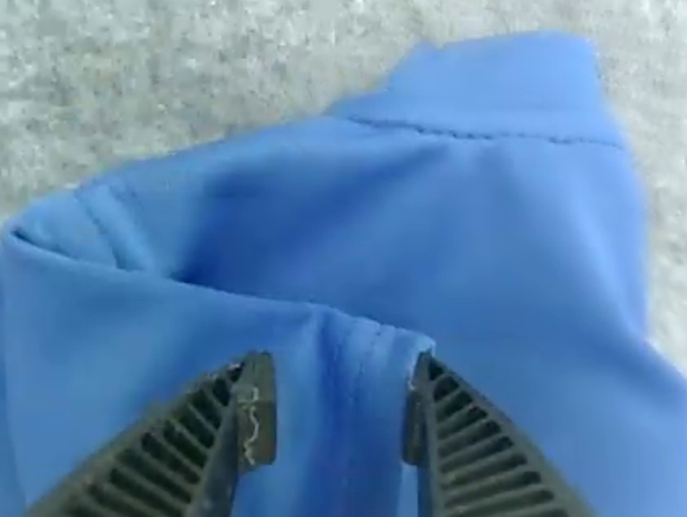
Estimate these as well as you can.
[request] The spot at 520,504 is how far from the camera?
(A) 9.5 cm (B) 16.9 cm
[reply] A
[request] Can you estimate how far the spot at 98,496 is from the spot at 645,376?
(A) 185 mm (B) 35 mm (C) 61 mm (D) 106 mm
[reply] D
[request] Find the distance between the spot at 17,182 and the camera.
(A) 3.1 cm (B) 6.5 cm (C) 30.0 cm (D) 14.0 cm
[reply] D
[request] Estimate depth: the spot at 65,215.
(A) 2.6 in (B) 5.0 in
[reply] B
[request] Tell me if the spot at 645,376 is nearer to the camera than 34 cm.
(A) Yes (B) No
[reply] A
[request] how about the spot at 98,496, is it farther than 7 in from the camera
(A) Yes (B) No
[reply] B
